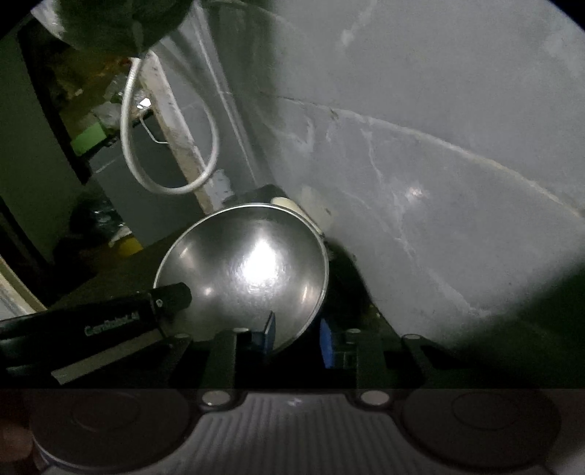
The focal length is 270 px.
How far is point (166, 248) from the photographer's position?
324mm

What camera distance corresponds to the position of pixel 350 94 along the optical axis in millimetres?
91

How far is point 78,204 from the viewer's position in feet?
4.043

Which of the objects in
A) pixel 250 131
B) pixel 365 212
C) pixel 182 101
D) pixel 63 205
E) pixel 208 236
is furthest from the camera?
pixel 63 205

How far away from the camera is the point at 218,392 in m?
0.055

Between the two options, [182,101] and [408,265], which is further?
[182,101]

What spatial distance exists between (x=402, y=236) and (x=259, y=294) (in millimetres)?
113

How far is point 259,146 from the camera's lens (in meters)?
0.344

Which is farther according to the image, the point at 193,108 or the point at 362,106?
the point at 193,108

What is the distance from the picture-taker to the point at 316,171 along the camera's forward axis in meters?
0.179

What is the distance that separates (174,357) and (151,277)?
0.253 meters

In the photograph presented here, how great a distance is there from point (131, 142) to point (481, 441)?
496 mm

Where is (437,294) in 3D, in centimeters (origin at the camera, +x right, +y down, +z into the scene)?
(5.9, 1.8, 10.1)

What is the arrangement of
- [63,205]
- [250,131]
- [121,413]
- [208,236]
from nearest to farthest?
[121,413], [208,236], [250,131], [63,205]

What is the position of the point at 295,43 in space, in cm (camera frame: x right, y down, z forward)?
(0.1, -10.2, 10.4)

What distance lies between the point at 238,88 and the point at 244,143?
0.201 m

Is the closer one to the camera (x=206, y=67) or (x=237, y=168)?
(x=206, y=67)

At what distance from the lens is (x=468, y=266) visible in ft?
0.245

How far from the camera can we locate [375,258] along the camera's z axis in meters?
0.152

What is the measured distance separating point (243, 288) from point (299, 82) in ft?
0.465

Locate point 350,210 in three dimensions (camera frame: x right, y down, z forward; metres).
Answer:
(0.033, -0.024, 0.156)

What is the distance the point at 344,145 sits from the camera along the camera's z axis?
121mm

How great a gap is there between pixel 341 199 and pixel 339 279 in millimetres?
75
